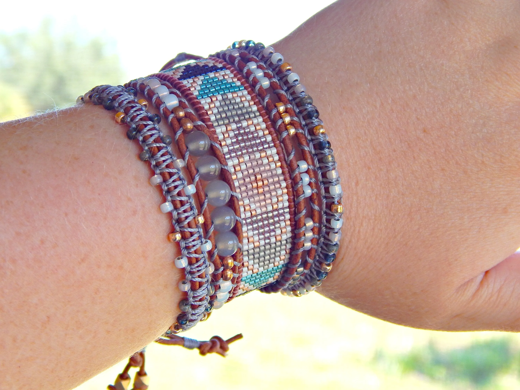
[request] Give the depth of the loom-woven beaded panel relative to the camera.
A: 8.7 centimetres
B: 16.8 centimetres
[reply] B
